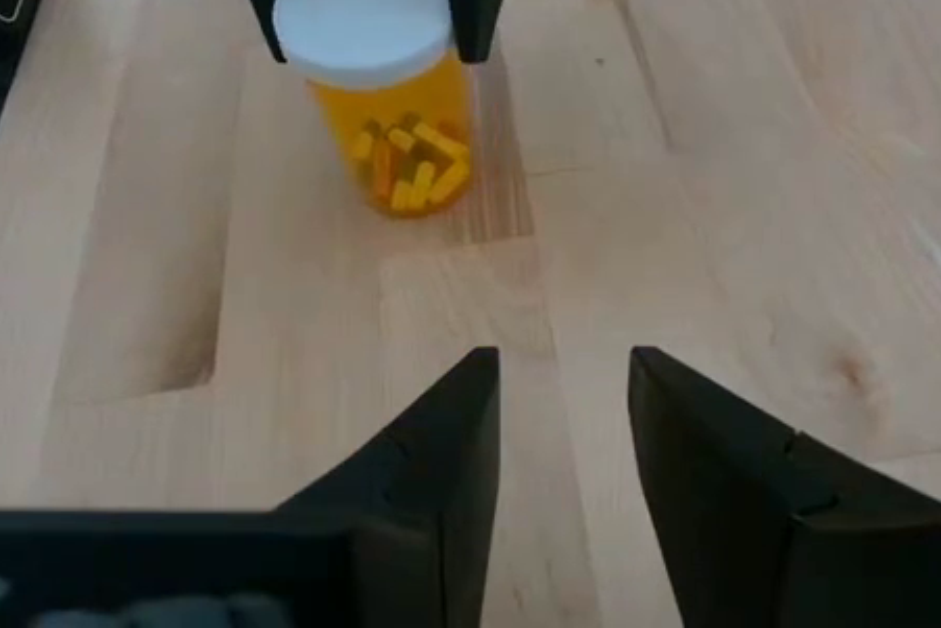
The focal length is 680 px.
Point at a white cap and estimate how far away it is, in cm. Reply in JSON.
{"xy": [362, 19], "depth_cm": 15.7}
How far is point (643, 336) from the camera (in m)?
0.178
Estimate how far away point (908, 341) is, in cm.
17.0
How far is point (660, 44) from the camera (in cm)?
22.9
